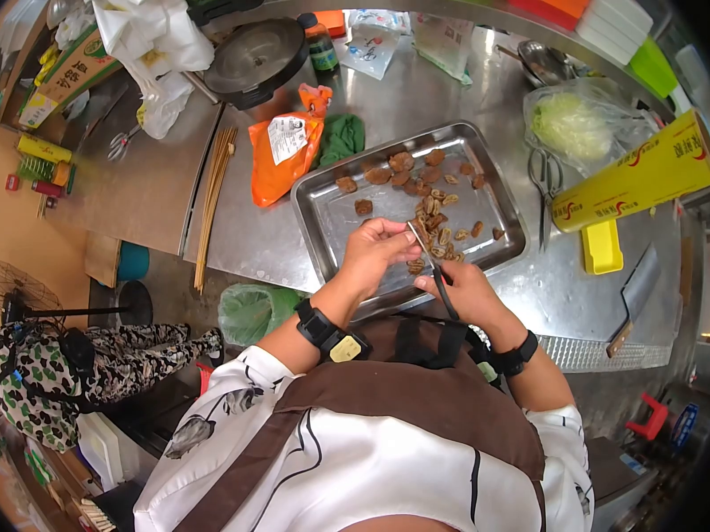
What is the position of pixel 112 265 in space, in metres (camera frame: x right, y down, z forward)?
(-1.378, 0.011, 1.104)

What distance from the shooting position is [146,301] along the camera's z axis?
1447 mm

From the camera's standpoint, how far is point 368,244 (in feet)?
1.115

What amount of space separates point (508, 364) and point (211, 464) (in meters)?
0.350

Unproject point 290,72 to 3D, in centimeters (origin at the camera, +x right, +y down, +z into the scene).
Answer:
(-10.7, -34.2, 38.5)

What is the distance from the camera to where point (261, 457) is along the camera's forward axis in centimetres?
14.9

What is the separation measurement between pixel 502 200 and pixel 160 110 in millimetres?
872

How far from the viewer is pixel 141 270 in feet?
4.227

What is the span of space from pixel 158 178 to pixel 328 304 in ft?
2.177

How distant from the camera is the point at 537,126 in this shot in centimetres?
41.7

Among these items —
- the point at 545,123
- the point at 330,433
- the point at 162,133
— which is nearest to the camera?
the point at 330,433

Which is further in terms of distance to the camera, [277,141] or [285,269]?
[285,269]

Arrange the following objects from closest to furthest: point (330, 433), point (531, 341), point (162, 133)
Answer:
point (330, 433) → point (531, 341) → point (162, 133)

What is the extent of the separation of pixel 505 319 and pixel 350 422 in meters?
0.246

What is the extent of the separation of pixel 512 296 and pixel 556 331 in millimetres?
153

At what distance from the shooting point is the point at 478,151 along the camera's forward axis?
46.2 cm

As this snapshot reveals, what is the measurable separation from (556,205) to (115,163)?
1.303 meters

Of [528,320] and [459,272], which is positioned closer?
[459,272]

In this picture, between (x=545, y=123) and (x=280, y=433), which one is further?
(x=545, y=123)

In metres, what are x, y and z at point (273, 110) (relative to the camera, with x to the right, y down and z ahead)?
(-0.169, -0.335, 0.500)

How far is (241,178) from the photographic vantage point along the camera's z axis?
0.558 metres

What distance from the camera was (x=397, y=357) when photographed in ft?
0.976

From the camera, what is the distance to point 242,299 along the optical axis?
1141 mm
